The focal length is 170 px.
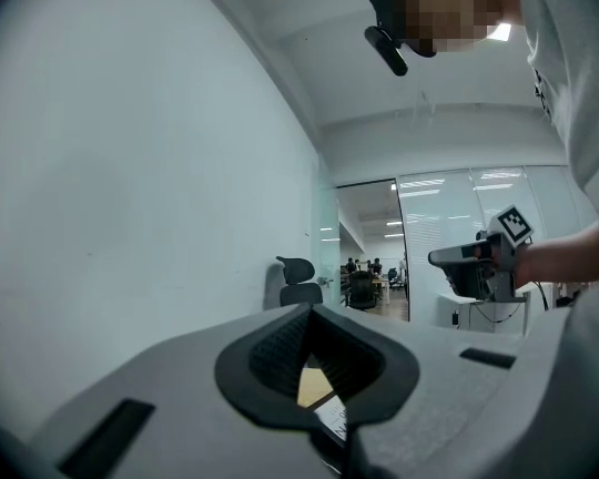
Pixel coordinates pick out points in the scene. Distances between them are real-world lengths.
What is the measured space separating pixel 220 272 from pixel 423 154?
2842 millimetres

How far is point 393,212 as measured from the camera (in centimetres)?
371.8

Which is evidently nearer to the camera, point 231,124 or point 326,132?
point 231,124

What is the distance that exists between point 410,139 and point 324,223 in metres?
2.014

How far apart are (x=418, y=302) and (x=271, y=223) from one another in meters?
1.988

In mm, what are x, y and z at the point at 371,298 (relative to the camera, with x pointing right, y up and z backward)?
(1462, -1254, -3219)

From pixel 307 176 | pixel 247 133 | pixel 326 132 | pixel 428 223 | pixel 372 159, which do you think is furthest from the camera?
pixel 326 132

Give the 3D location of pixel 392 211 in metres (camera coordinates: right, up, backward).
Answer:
(2.279, 0.677, -3.726)

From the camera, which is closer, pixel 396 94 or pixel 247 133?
pixel 247 133

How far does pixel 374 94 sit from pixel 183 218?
2773 mm

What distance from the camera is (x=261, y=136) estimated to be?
0.931 m

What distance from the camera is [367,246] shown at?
421.8cm

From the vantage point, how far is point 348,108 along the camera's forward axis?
6.779 ft

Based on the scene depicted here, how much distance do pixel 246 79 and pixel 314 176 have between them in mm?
1167

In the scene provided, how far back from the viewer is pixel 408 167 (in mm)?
1995

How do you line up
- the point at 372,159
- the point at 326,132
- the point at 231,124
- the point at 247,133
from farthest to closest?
1. the point at 326,132
2. the point at 372,159
3. the point at 247,133
4. the point at 231,124

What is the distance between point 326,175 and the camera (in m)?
2.024

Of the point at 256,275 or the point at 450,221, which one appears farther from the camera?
the point at 450,221

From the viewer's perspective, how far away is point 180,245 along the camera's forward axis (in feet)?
1.697

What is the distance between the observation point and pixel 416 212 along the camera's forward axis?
1.905 m

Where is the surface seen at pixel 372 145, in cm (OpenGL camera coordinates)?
(114.4, 148.3, -226.8)

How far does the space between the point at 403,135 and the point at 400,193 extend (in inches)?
40.49

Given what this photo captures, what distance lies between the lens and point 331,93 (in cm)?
185.5
